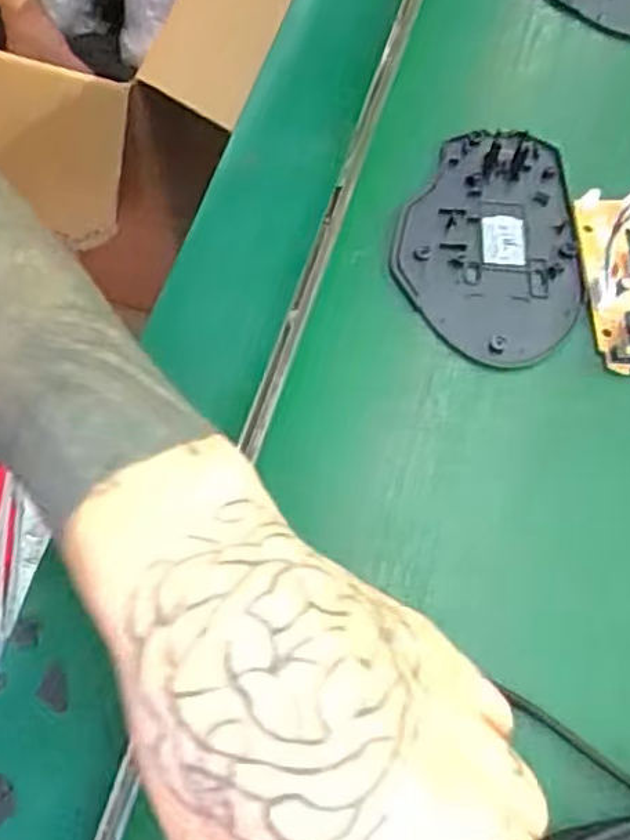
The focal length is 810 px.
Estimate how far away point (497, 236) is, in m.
0.330
